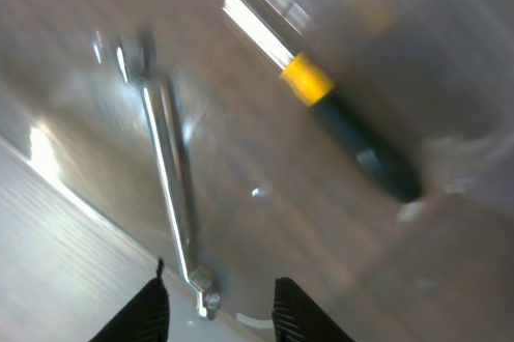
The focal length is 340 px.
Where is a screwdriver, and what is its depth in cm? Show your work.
Pixel: (384, 164)
Endpoints: (311, 109), (335, 86)
Span in the image = sqrt((335 - 311)**2 + (109 - 86)**2) = 33 px
True span ~ 1.8 cm
Depth = focal length * true span / span in the image = 340 * 1.8 / 33 = 18.5 cm
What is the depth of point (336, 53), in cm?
17.7
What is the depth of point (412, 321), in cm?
22.3
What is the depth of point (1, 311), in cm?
22.6
